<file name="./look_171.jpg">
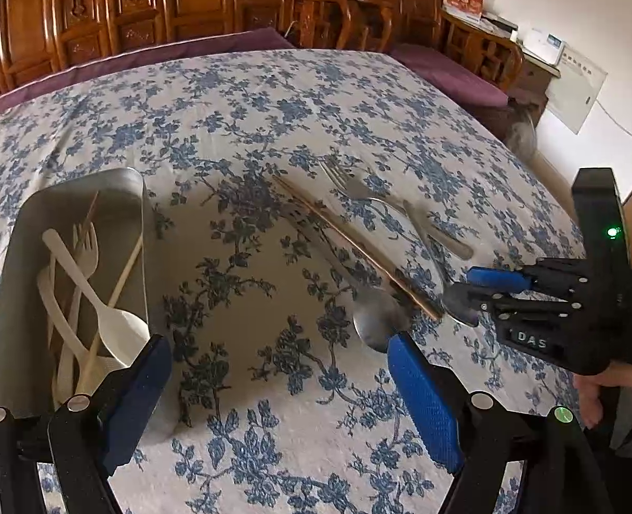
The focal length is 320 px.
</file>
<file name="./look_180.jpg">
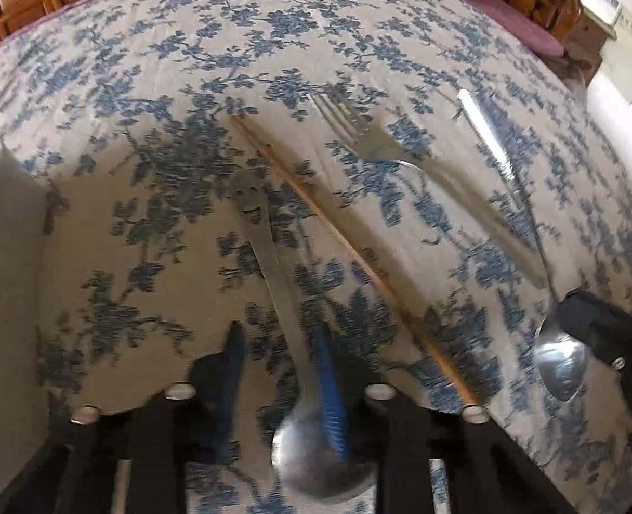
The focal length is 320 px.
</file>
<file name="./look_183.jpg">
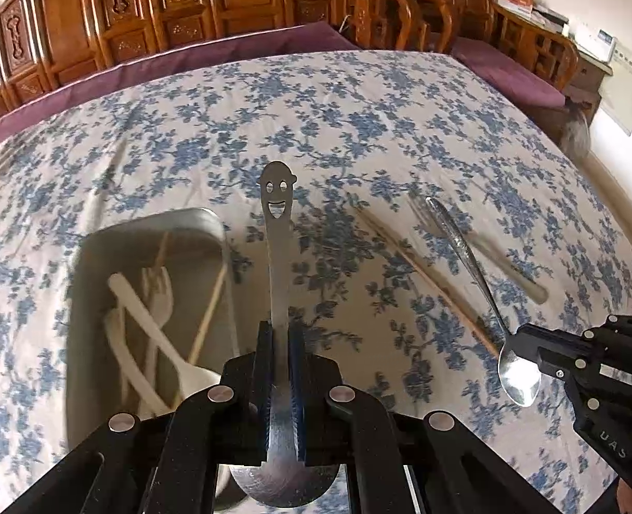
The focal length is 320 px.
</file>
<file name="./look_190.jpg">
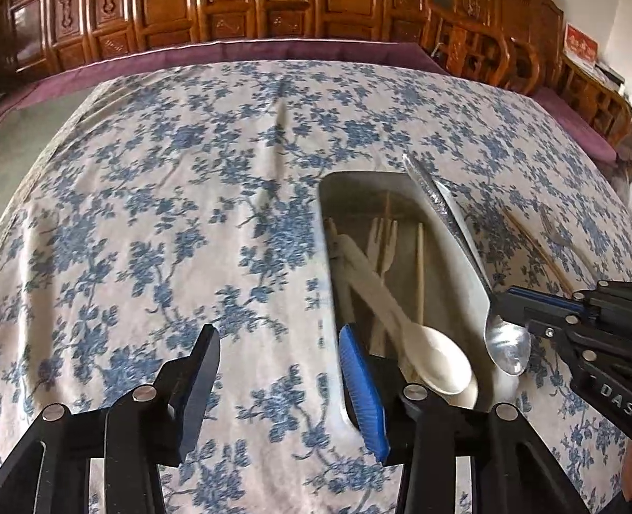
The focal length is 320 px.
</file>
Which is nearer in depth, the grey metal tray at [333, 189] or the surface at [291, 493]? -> surface at [291, 493]
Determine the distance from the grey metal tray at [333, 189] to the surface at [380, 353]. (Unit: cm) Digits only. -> 13.9
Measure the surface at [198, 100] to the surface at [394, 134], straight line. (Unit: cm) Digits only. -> 30.0
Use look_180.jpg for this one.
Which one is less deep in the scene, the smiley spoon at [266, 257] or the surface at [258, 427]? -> surface at [258, 427]
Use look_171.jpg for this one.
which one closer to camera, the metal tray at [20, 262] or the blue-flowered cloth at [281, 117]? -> metal tray
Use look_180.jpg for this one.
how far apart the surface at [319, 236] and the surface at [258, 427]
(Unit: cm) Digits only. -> 9.0
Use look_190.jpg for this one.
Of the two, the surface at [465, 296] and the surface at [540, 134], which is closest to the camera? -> surface at [465, 296]
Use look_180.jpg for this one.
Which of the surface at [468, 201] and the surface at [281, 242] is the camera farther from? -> surface at [468, 201]
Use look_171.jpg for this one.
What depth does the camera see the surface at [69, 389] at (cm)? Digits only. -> 15.5
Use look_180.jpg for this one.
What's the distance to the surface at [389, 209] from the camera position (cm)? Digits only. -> 16.2
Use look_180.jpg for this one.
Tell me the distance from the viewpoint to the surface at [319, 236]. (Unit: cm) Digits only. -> 15.1
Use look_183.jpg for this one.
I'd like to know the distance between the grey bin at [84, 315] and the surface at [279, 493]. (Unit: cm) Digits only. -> 18.8
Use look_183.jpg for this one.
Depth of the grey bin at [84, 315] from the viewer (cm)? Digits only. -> 18.9
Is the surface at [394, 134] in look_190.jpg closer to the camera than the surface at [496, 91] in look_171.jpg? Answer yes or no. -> yes
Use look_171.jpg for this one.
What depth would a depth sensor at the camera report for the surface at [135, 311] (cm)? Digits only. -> 20.8
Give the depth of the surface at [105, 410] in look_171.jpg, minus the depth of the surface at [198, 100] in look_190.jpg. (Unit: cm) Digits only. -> -36.8
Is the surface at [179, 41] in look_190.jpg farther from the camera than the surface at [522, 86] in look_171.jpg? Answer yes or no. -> no
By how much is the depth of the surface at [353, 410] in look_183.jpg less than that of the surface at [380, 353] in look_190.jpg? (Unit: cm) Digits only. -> 14.4
